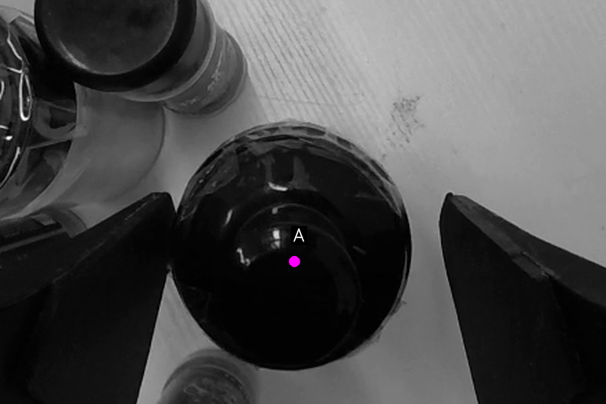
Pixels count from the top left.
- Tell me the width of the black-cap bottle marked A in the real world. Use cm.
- 5.6 cm
